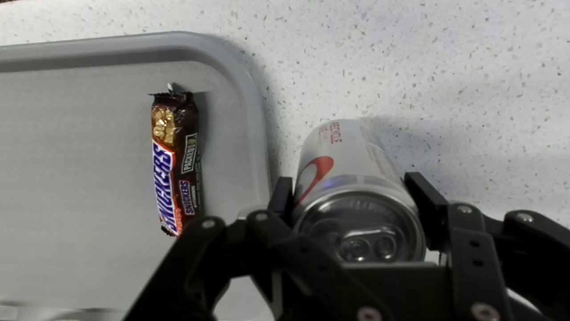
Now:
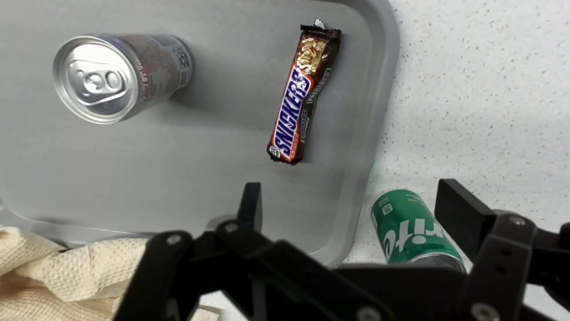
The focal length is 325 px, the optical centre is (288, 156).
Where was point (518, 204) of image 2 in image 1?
hidden
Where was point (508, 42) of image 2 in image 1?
[401, 64]
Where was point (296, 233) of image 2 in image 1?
[229, 301]
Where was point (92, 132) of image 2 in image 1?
[11, 222]
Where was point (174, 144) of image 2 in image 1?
[83, 225]
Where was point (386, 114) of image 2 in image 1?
[282, 168]
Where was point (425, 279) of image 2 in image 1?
on the gripper
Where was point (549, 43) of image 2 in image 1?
[456, 55]
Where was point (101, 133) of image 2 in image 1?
[18, 222]
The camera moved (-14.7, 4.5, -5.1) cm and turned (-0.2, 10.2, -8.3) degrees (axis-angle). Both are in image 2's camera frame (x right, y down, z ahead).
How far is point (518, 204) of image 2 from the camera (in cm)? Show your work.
In image 1: hidden, so can't triangulate
Estimated depth ≈ 34.2 cm
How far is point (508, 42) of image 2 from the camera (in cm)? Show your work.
In image 1: (401, 64)
Lens distortion: small
Corrected for the turn = (401, 64) rotated by (0.2, -10.2, 8.3) degrees = (351, 80)
Parallax in x = 351 - 508 = -157 px
Pixels from centre = 351 - 288 = 63 px
Depth = (focal length · move right - pixels from centre · move ahead) / parallax = (325 · (-14.7) - 63 · (-5.1)) / (-157) = (-4777.5 - (-321.3)) / (-157) = -4456.2 / (-157) = 28.4 cm
